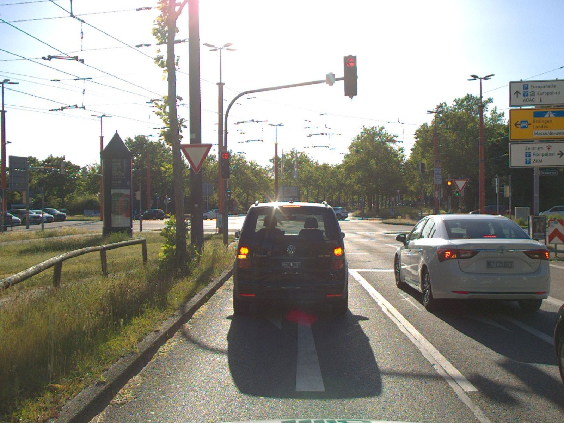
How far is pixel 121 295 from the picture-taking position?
8.28 metres

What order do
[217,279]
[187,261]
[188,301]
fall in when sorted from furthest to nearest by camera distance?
[187,261], [217,279], [188,301]

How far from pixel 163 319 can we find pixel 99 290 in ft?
4.03

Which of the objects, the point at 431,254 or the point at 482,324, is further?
the point at 431,254

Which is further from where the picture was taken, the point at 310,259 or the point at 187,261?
the point at 187,261

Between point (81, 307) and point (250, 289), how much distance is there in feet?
7.60

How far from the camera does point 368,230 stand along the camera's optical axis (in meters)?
41.7

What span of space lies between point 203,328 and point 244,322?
2.32ft

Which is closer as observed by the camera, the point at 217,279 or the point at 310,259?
the point at 310,259

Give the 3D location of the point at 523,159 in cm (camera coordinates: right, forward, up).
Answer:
(953, 2217, 197)

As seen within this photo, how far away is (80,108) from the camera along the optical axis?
22.1 meters

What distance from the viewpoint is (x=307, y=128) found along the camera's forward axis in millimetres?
37192

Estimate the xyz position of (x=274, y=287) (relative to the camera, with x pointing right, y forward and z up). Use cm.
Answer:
(-11, 793, -101)

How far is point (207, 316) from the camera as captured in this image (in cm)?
828

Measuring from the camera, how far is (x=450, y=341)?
6.82 metres

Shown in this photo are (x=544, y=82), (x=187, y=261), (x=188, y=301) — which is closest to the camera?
(x=188, y=301)

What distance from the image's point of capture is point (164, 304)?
27.1 feet

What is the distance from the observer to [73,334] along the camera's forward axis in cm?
609

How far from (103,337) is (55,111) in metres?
18.6

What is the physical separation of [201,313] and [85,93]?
15980mm

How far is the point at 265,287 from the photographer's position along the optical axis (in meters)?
7.90

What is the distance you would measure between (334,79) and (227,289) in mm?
8322

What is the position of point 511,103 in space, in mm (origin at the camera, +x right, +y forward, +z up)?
(9066, 22215, 4079)
